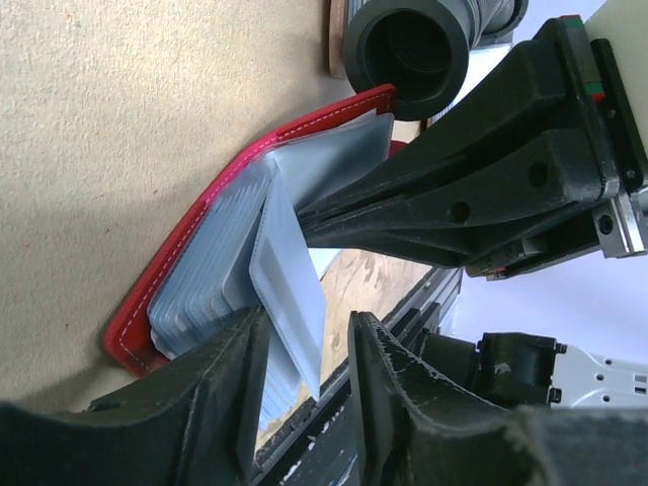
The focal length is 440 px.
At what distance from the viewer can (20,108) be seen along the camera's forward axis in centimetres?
9.9

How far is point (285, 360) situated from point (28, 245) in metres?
0.103

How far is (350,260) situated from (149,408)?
23.3 centimetres

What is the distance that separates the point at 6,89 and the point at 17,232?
32 mm

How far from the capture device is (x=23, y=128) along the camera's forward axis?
100 millimetres

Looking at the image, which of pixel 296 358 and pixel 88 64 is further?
pixel 296 358

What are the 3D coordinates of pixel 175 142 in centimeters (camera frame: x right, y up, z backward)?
(-4.8, 3.2, -14.1)

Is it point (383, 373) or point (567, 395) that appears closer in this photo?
point (383, 373)

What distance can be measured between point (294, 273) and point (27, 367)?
95mm

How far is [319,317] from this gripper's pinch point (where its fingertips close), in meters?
0.062

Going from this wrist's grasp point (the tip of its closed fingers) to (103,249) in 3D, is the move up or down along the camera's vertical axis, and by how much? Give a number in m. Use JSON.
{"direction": "up", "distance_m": 0.023}

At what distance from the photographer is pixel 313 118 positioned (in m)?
0.181

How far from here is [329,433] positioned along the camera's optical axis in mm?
311

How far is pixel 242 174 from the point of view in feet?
0.550

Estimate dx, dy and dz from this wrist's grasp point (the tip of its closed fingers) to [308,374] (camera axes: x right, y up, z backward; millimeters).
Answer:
(-1, -31, -38)

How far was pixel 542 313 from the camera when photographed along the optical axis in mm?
697

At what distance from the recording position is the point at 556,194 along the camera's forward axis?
0.126 m

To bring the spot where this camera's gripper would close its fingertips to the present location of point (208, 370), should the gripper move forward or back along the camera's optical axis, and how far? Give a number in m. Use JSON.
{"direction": "back", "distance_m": 0.059}

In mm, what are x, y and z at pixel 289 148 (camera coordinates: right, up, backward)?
(-14, 39, -182)

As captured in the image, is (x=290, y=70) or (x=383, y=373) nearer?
(x=383, y=373)

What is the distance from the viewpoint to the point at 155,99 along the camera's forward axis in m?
0.132

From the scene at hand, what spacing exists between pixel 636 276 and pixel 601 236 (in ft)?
2.001

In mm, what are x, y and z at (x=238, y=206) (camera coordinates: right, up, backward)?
(-31, 13, -157)

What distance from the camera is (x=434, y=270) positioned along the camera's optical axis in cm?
57.8

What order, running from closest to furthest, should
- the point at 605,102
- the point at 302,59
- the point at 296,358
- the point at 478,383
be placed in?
the point at 605,102, the point at 296,358, the point at 302,59, the point at 478,383

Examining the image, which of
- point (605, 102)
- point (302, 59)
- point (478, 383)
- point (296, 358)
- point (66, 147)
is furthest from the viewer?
point (478, 383)

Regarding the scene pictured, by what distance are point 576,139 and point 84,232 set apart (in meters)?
0.141
